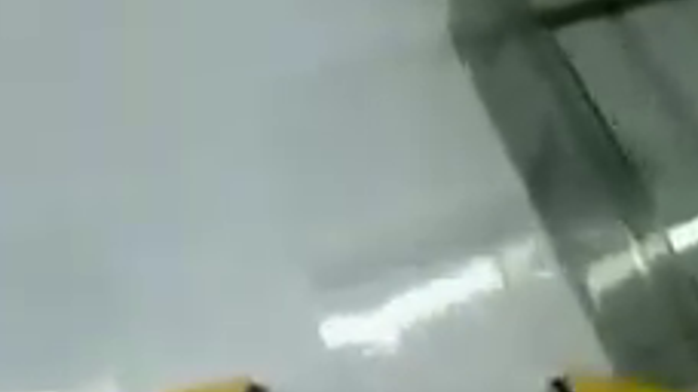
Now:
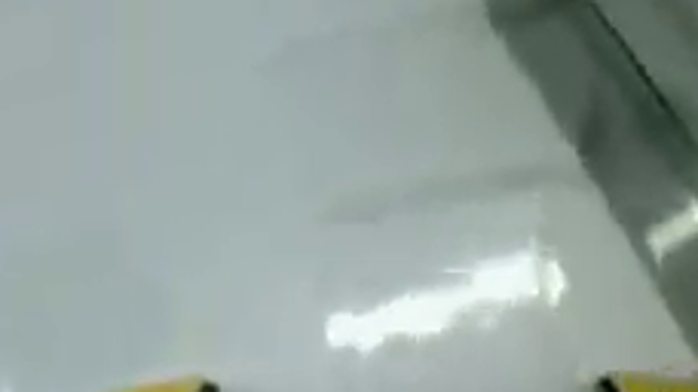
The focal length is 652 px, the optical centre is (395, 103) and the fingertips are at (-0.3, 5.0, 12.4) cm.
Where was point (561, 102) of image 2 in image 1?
[513, 131]
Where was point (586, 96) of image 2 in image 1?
[538, 128]
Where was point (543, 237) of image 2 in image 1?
[485, 265]
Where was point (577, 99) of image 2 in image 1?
[529, 130]
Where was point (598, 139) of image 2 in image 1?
[546, 171]
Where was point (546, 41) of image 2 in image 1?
[505, 70]
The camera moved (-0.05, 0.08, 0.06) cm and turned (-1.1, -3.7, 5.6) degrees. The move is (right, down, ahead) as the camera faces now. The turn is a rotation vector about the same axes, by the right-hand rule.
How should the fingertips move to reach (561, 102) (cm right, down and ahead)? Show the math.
Match in image 1: (513, 131)
Lens distortion: small
Corrected for the turn = (513, 131) rotated by (1.1, 3.7, -5.6) degrees = (559, 105)
Shift in y = 105 - 102 = 3 px, too small to triangulate
Estimated depth ≈ 15.0 cm
Right of the camera = (x - centre x) × depth / focal length = (561 - 395) × 15.0 / 652 = 3.8 cm
Down from the camera = (y - centre y) × depth / focal length = (102 - 103) × 15.0 / 652 = 0.0 cm
Offset = (right, down, depth) - fingertips = (3.8, 0.0, 15.0) - (-0.3, 5.0, 12.4) = (4.1, -5.0, 2.6) cm
Between the fingers? no
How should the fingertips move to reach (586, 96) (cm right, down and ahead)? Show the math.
Match in image 1: (538, 128)
Lens distortion: small
Corrected for the turn = (538, 128) rotated by (1.1, 3.7, -5.6) degrees = (584, 99)
Shift in y = 99 - 96 = 3 px, too small to triangulate
Estimated depth ≈ 13.2 cm
Right of the camera = (x - centre x) × depth / focal length = (586 - 395) × 13.2 / 652 = 3.9 cm
Down from the camera = (y - centre y) × depth / focal length = (96 - 103) × 13.2 / 652 = -0.1 cm
Offset = (right, down, depth) - fingertips = (3.9, -0.1, 13.2) - (-0.3, 5.0, 12.4) = (4.2, -5.1, 0.8) cm
Between the fingers? no
